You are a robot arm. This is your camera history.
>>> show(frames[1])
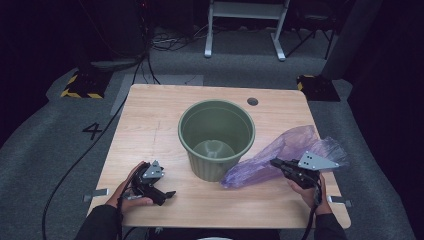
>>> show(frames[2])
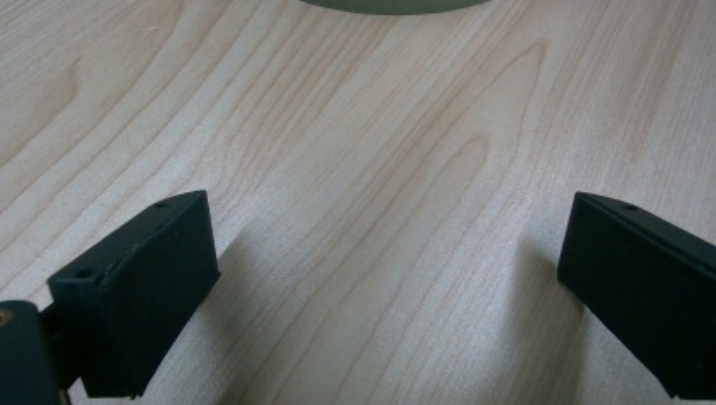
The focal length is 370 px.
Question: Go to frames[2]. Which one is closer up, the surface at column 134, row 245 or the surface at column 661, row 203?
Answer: The surface at column 134, row 245.

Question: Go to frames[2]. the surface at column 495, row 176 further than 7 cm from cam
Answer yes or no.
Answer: Yes.

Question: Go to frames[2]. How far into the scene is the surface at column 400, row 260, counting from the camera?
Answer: 9.8 cm.

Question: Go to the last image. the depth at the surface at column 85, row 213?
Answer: 10.4 cm.

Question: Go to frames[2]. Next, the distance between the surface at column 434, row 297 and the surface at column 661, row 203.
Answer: 7.3 cm.

